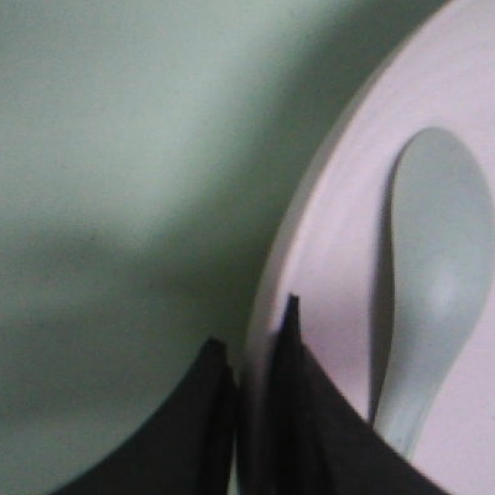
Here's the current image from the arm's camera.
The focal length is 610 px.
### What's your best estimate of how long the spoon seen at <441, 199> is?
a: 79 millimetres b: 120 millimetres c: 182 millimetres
a: 79 millimetres

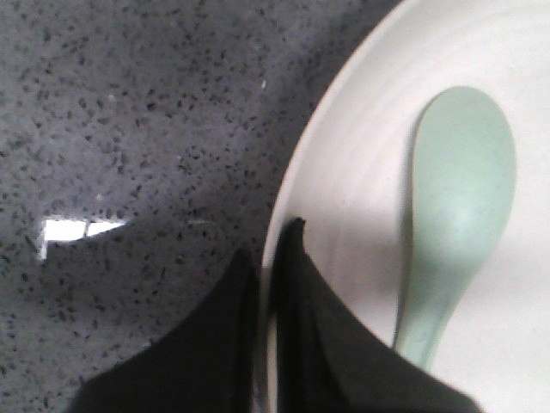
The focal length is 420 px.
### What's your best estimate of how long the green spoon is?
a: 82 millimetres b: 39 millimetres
a: 82 millimetres

